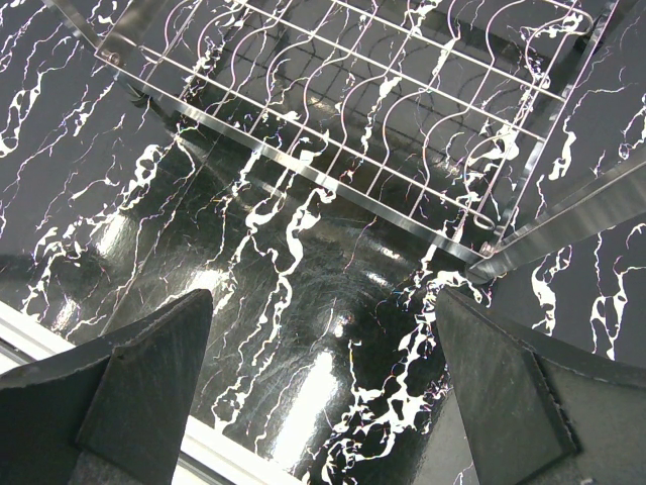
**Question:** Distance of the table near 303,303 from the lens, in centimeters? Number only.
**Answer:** 35.3

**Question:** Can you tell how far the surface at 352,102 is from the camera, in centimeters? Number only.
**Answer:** 38.9

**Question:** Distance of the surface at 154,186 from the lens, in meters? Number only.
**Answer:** 0.387

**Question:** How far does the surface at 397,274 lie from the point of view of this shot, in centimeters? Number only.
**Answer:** 35.2

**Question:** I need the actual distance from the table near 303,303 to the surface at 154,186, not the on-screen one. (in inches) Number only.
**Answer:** 7.4

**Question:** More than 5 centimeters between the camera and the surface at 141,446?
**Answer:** yes

